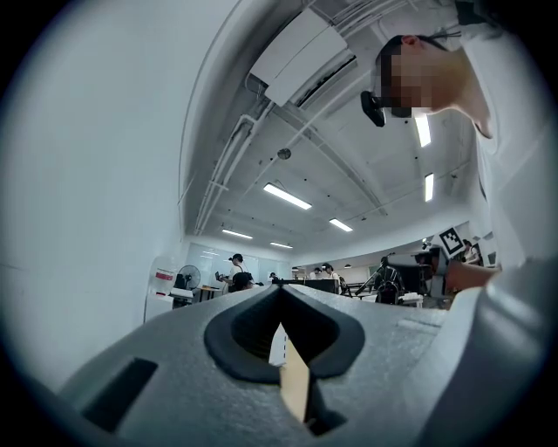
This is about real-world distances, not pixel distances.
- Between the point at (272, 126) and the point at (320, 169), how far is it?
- 152.9 cm
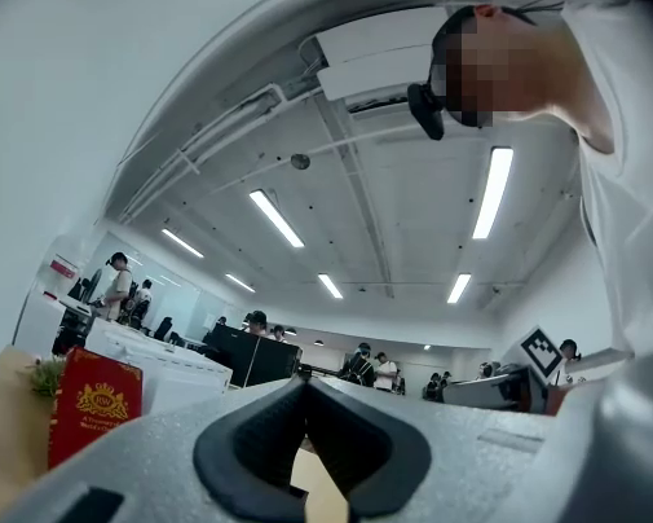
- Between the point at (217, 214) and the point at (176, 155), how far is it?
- 257.8 cm
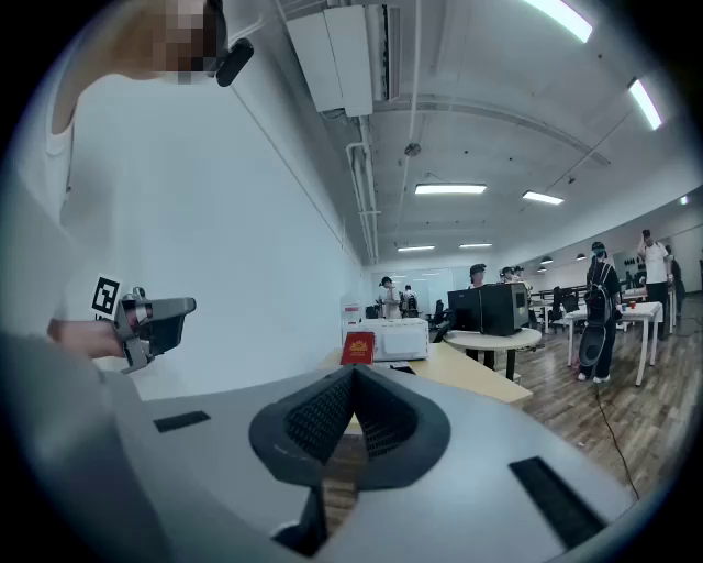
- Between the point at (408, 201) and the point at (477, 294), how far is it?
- 340.1 cm
